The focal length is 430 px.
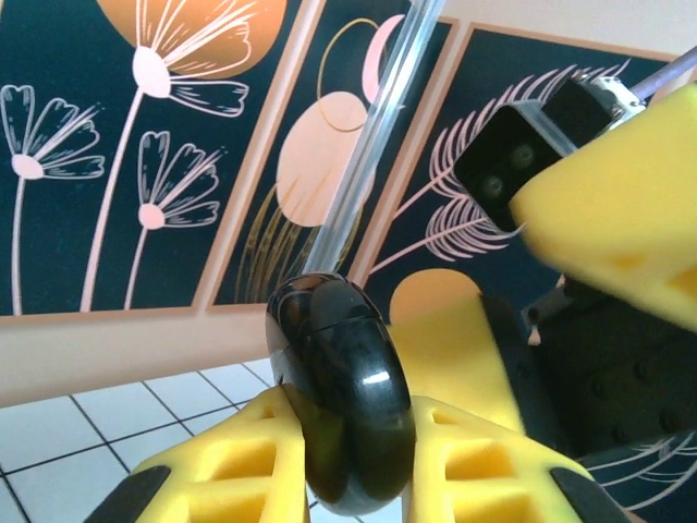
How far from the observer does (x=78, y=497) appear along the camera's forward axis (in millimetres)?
421

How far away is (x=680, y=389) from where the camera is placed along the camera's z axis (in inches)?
4.83

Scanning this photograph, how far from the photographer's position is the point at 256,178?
0.666m

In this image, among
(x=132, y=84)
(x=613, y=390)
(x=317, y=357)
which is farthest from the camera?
(x=132, y=84)

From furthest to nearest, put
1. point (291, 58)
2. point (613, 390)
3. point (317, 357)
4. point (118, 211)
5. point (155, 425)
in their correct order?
point (291, 58) > point (155, 425) > point (118, 211) > point (613, 390) > point (317, 357)

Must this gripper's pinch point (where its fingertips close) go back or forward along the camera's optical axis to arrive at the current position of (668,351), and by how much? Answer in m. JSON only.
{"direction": "forward", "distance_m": 0.033}

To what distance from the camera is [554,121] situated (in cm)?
16.4

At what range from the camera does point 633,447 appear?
133 mm

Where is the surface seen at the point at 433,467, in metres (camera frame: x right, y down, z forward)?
(0.013, 0.031, 0.065)

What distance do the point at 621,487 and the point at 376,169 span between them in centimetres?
65.5

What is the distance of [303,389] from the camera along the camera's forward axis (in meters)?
0.075

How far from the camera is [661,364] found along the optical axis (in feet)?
0.418

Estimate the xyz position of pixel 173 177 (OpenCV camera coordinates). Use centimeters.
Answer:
(-22.1, -11.1, 55.0)

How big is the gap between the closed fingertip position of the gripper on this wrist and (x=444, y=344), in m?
0.060

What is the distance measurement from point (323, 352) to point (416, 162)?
0.772 meters

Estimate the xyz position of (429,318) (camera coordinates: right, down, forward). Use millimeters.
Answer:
(28, 19, 148)

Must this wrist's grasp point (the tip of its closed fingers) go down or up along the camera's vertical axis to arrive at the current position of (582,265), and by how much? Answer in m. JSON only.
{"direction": "up", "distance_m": 0.034}

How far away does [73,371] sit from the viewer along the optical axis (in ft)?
1.811

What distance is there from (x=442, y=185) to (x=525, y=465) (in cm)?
75.0

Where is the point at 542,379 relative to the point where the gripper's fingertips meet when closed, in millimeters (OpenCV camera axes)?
(73, 10, 68)

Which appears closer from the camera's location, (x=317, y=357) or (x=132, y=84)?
(x=317, y=357)

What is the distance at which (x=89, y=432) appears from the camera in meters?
0.501

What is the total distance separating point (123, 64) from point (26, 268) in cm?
24.0

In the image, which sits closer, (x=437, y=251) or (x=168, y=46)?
(x=168, y=46)

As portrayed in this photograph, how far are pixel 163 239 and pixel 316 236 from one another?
13.37 inches

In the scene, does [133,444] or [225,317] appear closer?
[133,444]

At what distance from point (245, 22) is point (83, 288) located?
38.5 centimetres
